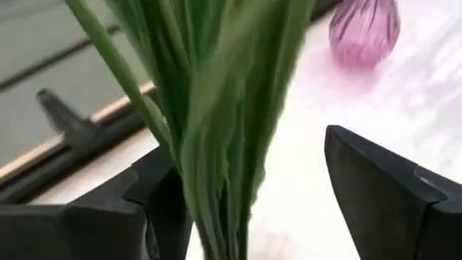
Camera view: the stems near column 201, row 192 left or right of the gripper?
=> left
